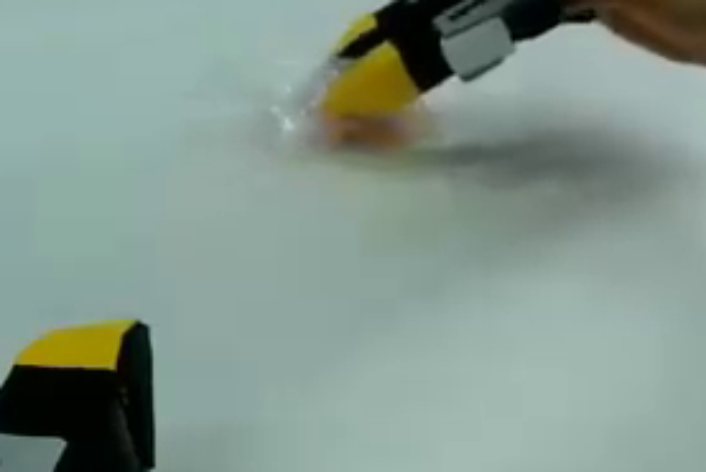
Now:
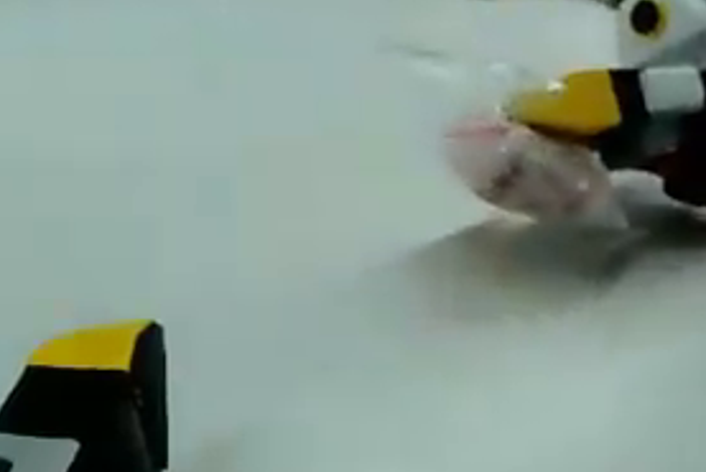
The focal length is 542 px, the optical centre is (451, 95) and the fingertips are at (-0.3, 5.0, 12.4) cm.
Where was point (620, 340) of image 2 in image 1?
[629, 324]
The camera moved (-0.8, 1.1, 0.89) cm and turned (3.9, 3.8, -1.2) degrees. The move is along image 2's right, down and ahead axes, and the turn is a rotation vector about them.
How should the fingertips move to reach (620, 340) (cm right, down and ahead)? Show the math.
Match in image 1: (629, 324)
Lens distortion: significant, but it mostly cancels in the depth
Without the rotation = (629, 324) rotated by (-3.9, -3.8, 1.2) degrees = (590, 367)
Disparity in x = 590 - 620 = -30 px
Pixels from centre = 590 - 451 = 139 px
Depth = (focal length * move right - pixels from centre * move ahead) / disparity = (542 * (-0.8) - 139 * 0.89) / (-30) = (-433.6 - 123.71) / (-30) = -557.31 / (-30) = 18.6 cm
Right of the camera ≈ 6.5 cm
Down from the camera ≈ 9.4 cm
Offset = (right, down, depth) - fingertips = (6.5, 9.4, 18.6) - (-0.3, 5.0, 12.4) = (6.8, 4.4, 6.2) cm
Between the fingers? no
